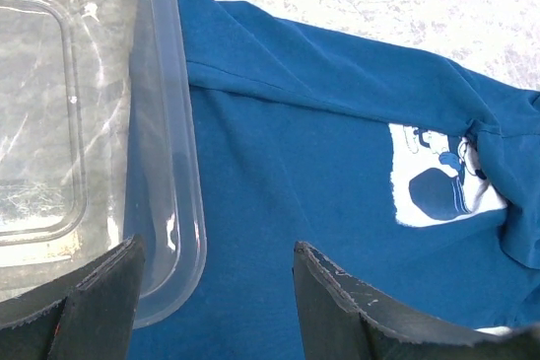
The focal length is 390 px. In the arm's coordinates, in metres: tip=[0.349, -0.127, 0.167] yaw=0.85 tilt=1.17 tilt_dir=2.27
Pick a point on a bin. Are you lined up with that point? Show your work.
Bin: pixel (171, 161)
Spot straight below the gripper: (180, 264)
Error right in the image ~ -0.008 m
Error up in the image ~ 0.059 m
Image right, in the arm's axes = (cos(yaw), sin(yaw)) = (cos(0.85), sin(0.85)) = (0.660, 0.751)
Image up, in the arm's axes = (-sin(yaw), cos(yaw)) = (-0.751, 0.660)
Move = error right * image right + error up * image up = -0.008 * (0.660, 0.751) + 0.059 * (-0.751, 0.660) = (-0.050, 0.033) m
Target = tip + move = (0.349, -0.127) + (-0.050, 0.033) = (0.299, -0.094) m
Distance to move = sqrt((-0.050)**2 + 0.033**2) = 0.060 m
Lined up (within 0.02 m)? 0.060 >= 0.02, so no
